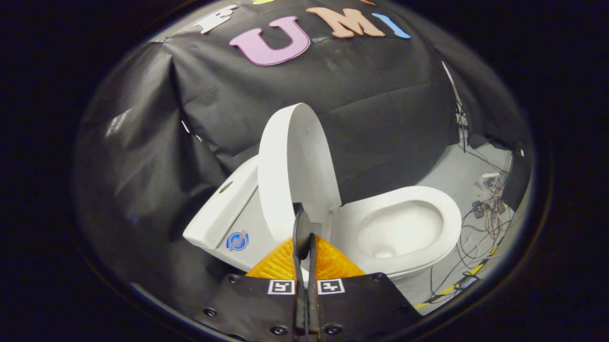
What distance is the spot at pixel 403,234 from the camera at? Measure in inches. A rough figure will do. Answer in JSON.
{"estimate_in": 15}
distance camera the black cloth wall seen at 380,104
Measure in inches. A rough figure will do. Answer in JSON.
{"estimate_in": 21}
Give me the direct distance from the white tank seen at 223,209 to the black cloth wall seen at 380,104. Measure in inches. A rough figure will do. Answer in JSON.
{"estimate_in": 27}
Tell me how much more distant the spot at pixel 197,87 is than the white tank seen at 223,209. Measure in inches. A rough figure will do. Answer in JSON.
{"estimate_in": 7}
